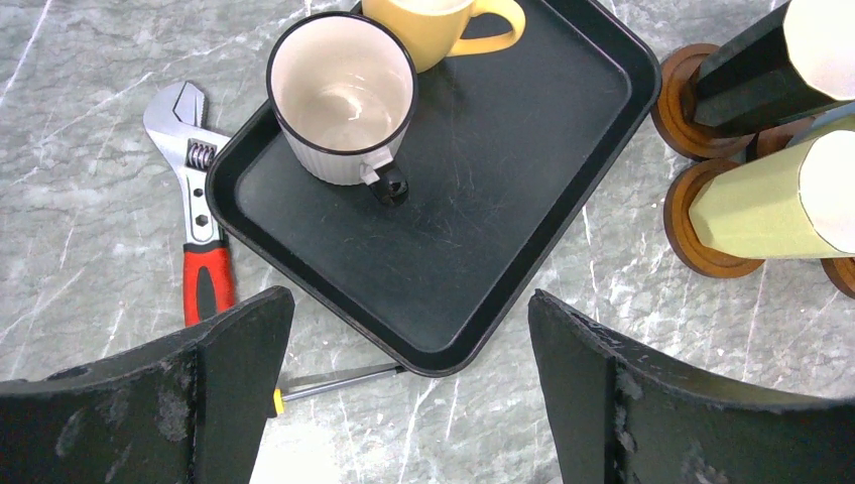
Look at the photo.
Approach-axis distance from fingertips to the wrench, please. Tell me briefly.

Estimated 17.5 cm.

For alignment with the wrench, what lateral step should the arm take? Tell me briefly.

17.1 cm to the left.

